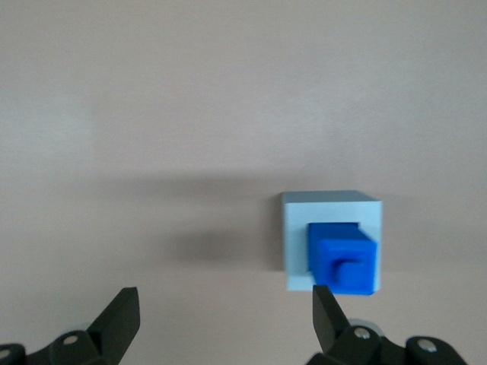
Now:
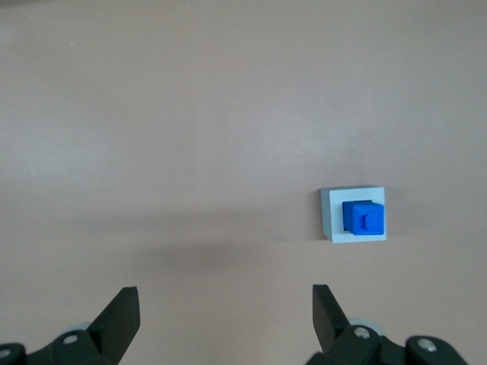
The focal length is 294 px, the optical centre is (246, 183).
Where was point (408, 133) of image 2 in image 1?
[429, 109]
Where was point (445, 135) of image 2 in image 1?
out of view
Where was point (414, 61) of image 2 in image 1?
out of view
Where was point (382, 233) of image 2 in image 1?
[370, 292]
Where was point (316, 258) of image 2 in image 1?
[271, 297]
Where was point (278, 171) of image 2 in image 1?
[217, 162]
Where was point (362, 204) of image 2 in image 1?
[338, 236]
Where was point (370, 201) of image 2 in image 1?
[355, 225]
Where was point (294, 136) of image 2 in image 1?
[244, 107]
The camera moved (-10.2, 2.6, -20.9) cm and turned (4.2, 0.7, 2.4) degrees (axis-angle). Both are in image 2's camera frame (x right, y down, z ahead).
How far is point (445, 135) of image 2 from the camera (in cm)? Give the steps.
Match in image 1: out of view, so can't triangulate
Estimated depth ≈ 55.5 cm
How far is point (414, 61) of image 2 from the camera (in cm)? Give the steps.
Match in image 1: out of view, so can't triangulate
Estimated depth ≈ 55.2 cm
